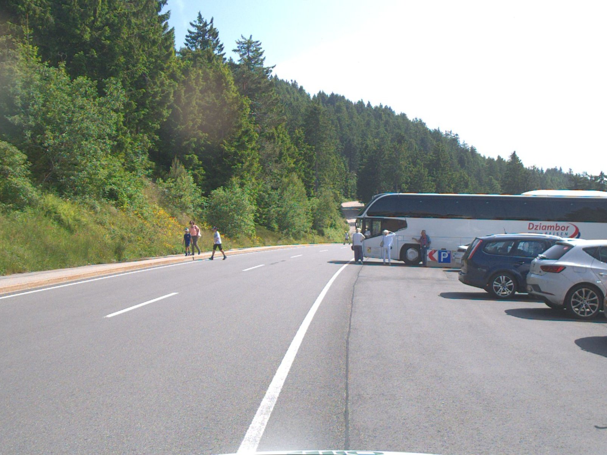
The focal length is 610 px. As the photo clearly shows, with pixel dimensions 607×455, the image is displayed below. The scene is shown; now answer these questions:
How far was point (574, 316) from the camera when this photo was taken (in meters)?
11.6

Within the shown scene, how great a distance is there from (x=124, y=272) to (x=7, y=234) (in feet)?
12.9

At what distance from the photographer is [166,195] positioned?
42.3 m

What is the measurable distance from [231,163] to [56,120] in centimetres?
2932

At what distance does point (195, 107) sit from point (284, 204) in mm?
15474

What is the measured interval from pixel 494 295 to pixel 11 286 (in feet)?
37.8

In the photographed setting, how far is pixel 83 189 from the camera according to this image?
99.0 ft

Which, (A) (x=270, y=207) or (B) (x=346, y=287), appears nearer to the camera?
(B) (x=346, y=287)

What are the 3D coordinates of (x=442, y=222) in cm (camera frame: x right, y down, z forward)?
(674, -25, 2978)

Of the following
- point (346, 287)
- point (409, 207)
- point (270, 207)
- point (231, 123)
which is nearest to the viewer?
point (346, 287)

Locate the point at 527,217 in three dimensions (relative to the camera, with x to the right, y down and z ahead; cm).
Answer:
(1054, -43, 2888)

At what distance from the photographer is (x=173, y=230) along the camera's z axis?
3747 centimetres

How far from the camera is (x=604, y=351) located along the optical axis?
26.5 feet

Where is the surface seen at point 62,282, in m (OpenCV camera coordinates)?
(-6.59, 1.45, 16.79)

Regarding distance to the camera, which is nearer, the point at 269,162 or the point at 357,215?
the point at 357,215

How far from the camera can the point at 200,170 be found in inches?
2112

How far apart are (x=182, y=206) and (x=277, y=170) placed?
2629cm

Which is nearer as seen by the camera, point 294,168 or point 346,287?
point 346,287

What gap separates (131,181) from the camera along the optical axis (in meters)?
34.3

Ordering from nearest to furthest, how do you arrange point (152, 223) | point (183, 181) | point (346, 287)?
1. point (346, 287)
2. point (152, 223)
3. point (183, 181)

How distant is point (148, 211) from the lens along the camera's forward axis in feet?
119

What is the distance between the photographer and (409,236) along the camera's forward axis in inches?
1185

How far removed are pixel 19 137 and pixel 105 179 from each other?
5.31 m
